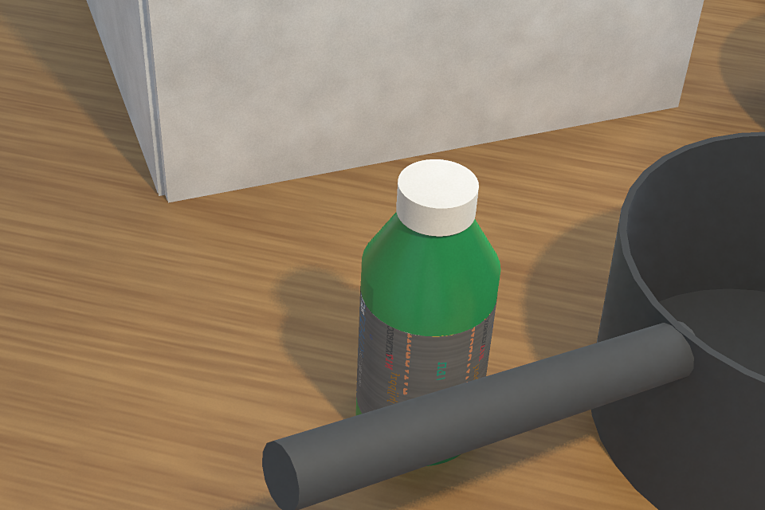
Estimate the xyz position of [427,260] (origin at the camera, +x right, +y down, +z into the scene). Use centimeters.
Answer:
(1.7, 0.2, 44.0)

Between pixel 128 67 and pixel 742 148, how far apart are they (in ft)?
1.067

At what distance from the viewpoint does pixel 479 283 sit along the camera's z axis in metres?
0.448

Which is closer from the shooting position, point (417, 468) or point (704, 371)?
point (417, 468)

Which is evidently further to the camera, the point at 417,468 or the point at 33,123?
the point at 33,123

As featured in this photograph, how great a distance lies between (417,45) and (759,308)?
0.721ft

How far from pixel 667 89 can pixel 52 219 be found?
363 mm

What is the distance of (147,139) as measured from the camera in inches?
24.92

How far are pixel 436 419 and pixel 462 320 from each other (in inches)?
3.35

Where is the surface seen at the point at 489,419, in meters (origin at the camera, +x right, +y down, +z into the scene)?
(0.034, 0.053, 0.380)

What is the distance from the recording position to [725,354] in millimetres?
555

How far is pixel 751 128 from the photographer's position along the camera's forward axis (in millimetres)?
707

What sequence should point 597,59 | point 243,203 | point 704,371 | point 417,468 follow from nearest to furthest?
point 417,468, point 704,371, point 243,203, point 597,59

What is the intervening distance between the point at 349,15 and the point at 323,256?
123 millimetres

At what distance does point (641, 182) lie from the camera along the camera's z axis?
0.502 metres

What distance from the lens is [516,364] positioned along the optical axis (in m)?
0.550

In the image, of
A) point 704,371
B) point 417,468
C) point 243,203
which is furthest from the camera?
point 243,203

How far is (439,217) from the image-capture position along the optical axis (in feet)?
1.409

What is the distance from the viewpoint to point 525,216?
63.4 cm

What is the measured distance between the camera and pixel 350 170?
25.93 inches

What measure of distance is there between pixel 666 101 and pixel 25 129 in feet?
1.241

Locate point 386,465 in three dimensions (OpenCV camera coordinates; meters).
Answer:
(0.001, 0.064, 0.359)
